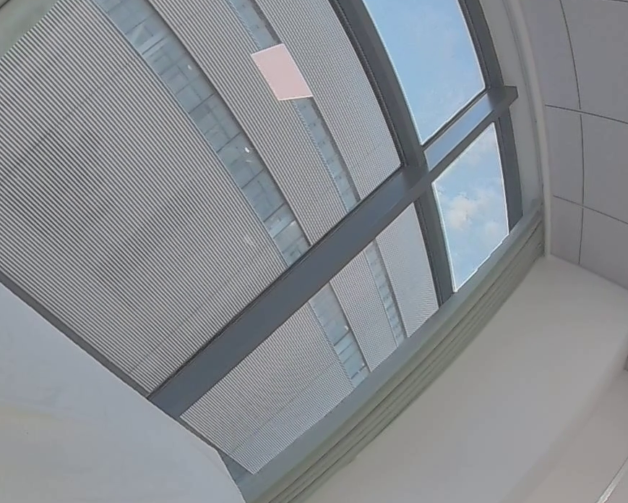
**Question:** If you stretched a string from point (322, 369) straight to point (212, 449), how long would it be? [feet] Just the number.
**Answer:** 2.2

**Question:** From where this photo was taken, how far away is point (293, 70)? [feet] Just the number.
**Answer:** 4.7

**Question:** camera to point (253, 313) distance pls
[feet] Just the number.
**Answer:** 5.2

**Question:** How far is point (253, 313) from point (160, 125)? [feet] Just the number.
**Answer:** 2.7

**Question:** If I drew a straight line from point (63, 172) to point (332, 293), how long would it be? [feet] Just the number.
**Answer:** 4.0

**Question:** How do point (332, 293) and point (63, 172) compare, which is closer to the camera?
**Answer:** point (63, 172)

